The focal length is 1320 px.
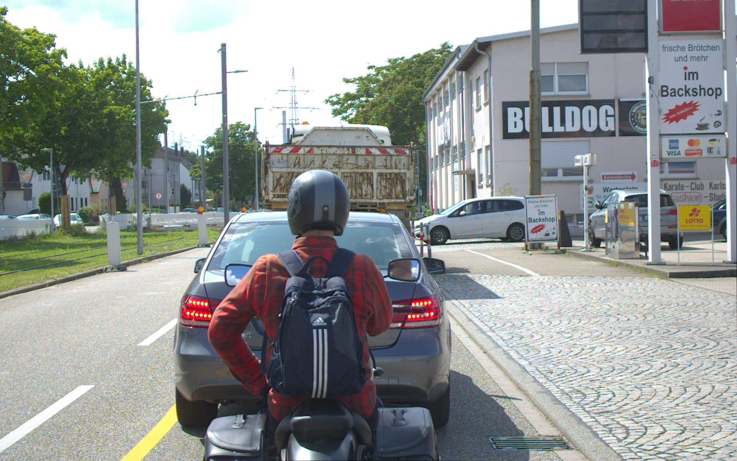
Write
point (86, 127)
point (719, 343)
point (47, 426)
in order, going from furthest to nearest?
point (86, 127), point (719, 343), point (47, 426)

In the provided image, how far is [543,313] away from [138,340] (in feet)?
18.4

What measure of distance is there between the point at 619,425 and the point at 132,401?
3.79 m

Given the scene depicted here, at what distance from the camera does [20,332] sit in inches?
641

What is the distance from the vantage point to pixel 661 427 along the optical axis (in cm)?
883

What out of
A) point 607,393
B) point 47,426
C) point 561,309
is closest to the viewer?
point 47,426

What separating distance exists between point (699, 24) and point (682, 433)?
18.2m

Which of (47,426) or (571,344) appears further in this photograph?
(571,344)

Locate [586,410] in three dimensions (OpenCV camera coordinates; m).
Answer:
(1.63, 1.35, 9.71)

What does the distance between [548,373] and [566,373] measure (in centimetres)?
16

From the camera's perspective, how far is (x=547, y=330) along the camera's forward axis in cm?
1522

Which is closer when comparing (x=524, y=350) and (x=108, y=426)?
(x=108, y=426)

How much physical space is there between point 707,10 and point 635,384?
1629cm

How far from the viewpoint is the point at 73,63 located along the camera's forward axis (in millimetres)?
59460

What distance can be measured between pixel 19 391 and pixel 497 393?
397cm

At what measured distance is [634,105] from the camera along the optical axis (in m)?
49.4

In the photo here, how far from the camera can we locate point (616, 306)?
17813 mm

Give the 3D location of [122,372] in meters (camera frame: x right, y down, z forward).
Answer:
(-2.20, 1.32, 11.89)

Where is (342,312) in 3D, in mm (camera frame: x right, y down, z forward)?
(-81, 304, 4638)

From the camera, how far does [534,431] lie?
29.7 feet

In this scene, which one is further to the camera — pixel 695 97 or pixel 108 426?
pixel 695 97

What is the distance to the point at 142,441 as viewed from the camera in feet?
28.1

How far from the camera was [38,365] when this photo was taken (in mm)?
12671
